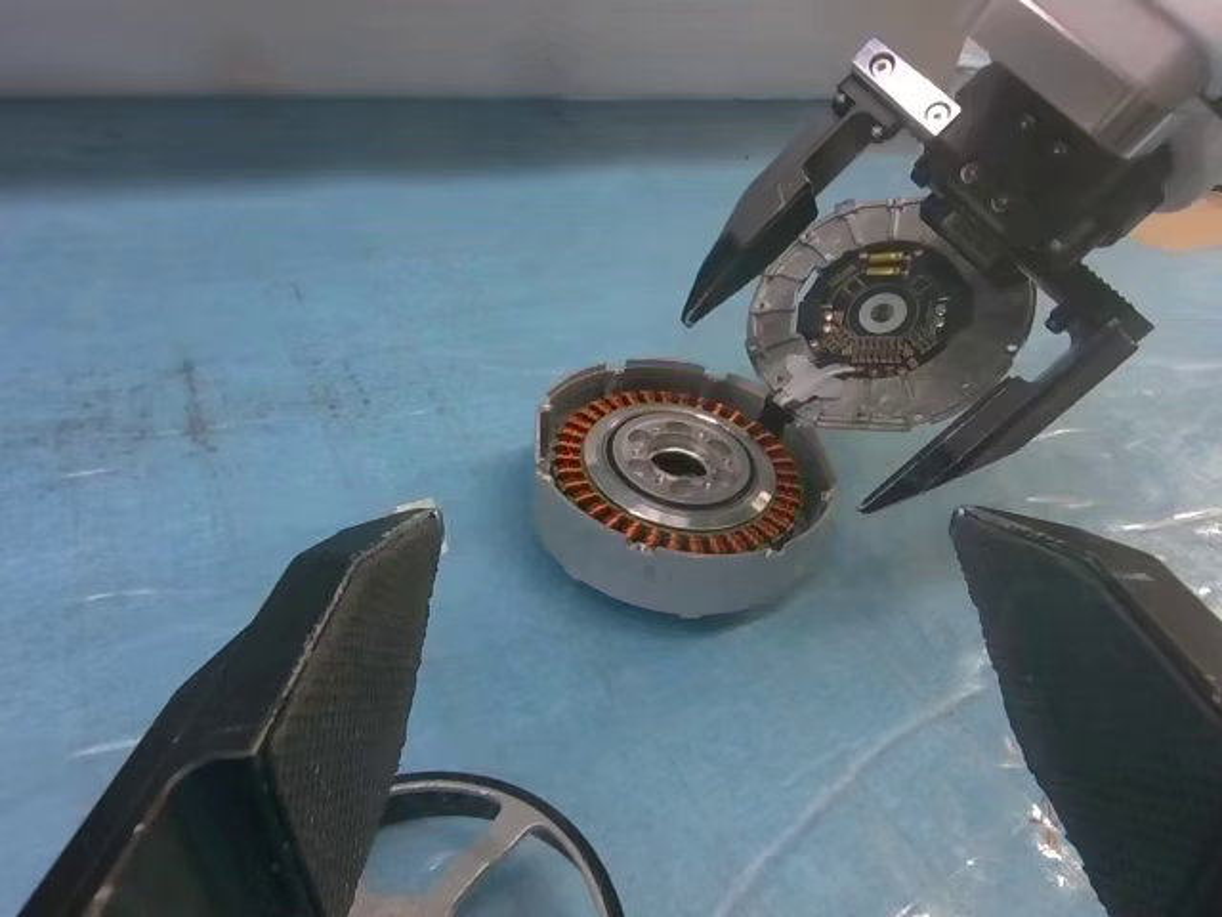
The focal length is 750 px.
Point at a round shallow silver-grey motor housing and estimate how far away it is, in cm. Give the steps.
Position in the image: (684, 505)
Edge pixels: (535, 456), (825, 521)
Size in the image = √((825 − 535)² + (521 − 456)²) = 297 px
Real size ≈ 9.1 cm
Depth = focal length × real size / size in the image = 750 × 9.1 / 297 = 23.0 cm
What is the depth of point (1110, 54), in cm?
13.1
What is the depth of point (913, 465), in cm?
21.9
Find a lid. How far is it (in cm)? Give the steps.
Position in the image: (875, 329)
Edge pixels: (811, 419), (946, 243)
Size in the image = √((946 − 811)² + (419 − 243)²) = 222 px
Real size ≈ 6.6 cm
Depth = focal length × real size / size in the image = 750 × 6.6 / 222 = 22.3 cm
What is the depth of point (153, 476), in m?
0.249
